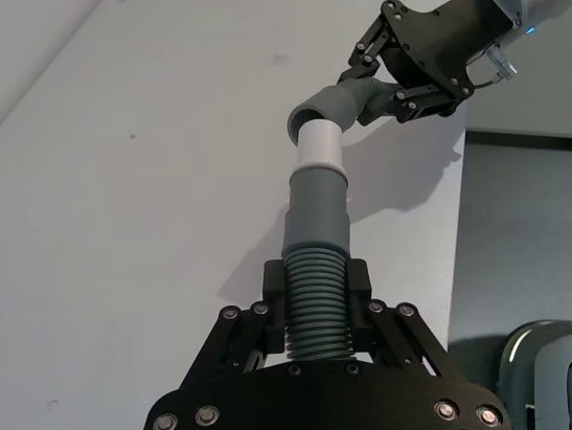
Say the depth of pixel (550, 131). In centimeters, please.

106.7 cm

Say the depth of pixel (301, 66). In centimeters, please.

41.8 cm

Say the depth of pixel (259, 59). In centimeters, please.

43.2 cm

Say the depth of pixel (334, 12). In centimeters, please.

46.1 cm

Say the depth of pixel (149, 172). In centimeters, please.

37.2 cm

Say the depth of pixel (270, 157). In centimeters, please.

36.4 cm

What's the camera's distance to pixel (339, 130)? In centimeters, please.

20.0 cm

